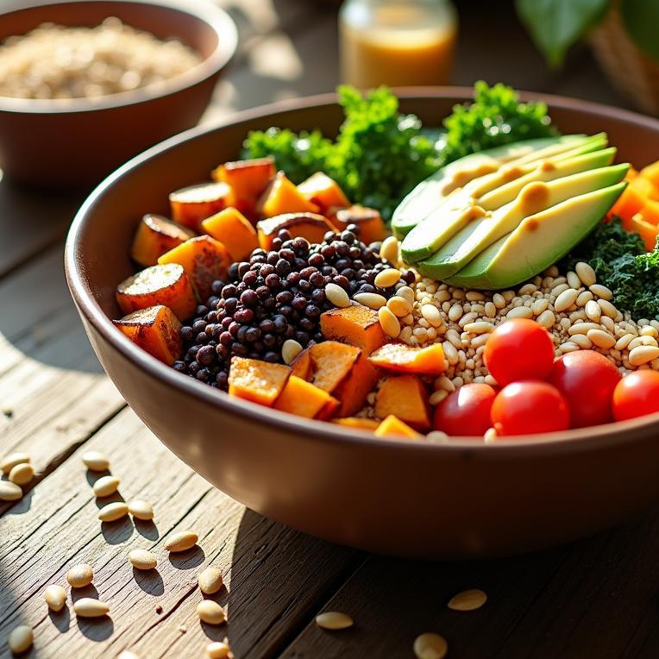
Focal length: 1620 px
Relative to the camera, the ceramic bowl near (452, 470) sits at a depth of 51.7 centimeters.
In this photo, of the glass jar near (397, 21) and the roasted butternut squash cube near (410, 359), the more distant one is the glass jar.
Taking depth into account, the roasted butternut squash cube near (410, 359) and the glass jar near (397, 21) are 34.0 centimeters apart.
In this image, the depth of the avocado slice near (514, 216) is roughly 62.6 centimeters.
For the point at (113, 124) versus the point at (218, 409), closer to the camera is the point at (218, 409).
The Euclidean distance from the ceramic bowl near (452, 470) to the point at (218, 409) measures 7.8 centimeters.
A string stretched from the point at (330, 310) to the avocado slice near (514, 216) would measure 8.3 centimeters.
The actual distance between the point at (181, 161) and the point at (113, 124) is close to 9.6 centimeters.
